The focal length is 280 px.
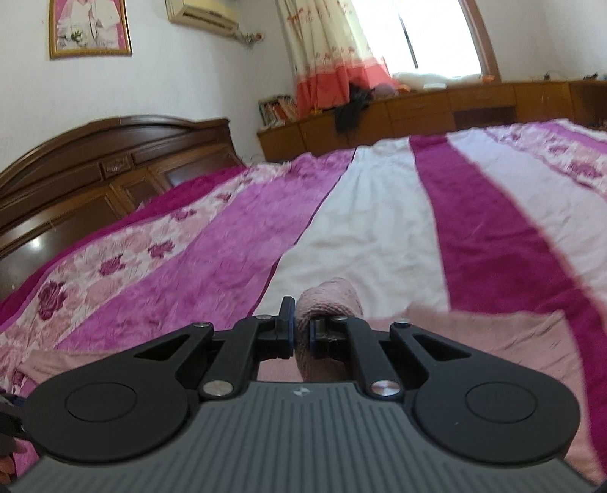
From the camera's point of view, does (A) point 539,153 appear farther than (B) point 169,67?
No

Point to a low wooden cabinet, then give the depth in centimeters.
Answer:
[417,113], 198.8 centimeters

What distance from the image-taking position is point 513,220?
390mm

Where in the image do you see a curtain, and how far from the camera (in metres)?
(326, 49), 2.115 metres

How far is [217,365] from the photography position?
6.4 cm

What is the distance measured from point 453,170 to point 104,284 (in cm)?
100.6

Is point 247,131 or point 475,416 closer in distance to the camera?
point 475,416

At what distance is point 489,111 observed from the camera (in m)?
1.76

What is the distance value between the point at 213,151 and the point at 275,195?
93.8cm

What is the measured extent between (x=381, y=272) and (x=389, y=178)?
0.49 meters

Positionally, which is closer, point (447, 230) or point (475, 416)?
point (475, 416)

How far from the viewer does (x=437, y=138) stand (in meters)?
1.12

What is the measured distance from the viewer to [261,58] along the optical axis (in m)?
2.48

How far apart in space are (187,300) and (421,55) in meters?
2.84

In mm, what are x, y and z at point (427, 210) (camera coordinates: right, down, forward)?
(255, -54, 539)

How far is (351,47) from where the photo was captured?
2071mm

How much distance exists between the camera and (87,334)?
43.7 cm

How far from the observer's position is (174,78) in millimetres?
1575

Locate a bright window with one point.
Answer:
(440, 34)

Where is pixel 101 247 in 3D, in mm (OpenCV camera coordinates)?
(-605, 31, 697)

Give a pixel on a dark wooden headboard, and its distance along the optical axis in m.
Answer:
[106, 167], 1.069 m

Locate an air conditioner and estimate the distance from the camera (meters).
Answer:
(202, 11), 1.574 meters
